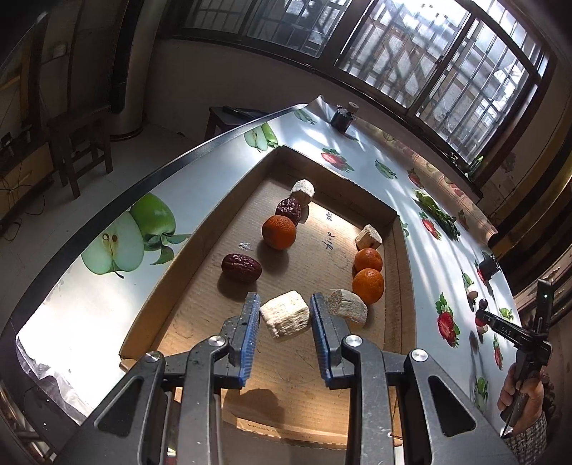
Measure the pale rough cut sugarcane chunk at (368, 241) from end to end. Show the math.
True size ~ 2.9 cm
Opposite edges: (359, 232), (376, 249)
Size in pixels = sqrt((376 - 359)**2 + (249 - 232)**2) = 24 px
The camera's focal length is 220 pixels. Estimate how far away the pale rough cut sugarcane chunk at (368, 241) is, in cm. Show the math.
Depth = focal length * true size / size in pixels = 220 * 2.9 / 24 = 26.6 cm
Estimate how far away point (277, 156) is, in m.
0.285
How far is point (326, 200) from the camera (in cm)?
29.9
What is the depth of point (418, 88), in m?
0.940
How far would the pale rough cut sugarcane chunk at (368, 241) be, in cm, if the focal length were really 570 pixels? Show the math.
Depth = focal length * true size / size in pixels = 570 * 2.9 / 24 = 68.9 cm
